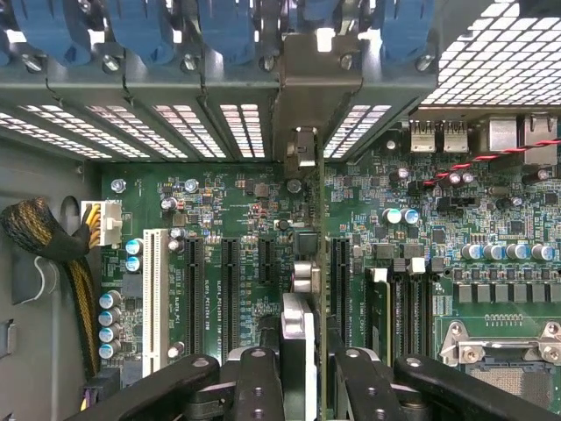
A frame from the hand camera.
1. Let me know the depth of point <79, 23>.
Along the camera's viewing axis, point <79, 23> is 8.1 centimetres out.
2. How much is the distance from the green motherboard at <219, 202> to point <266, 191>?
The straight-line distance between the green motherboard at <219, 202> and point <266, 191> is 2.7 centimetres.
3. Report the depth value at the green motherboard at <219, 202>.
The range from the camera to the green motherboard at <219, 202> is 19.7 centimetres.
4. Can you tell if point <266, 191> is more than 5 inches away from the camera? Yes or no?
Yes.
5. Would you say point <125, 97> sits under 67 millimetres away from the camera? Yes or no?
No.
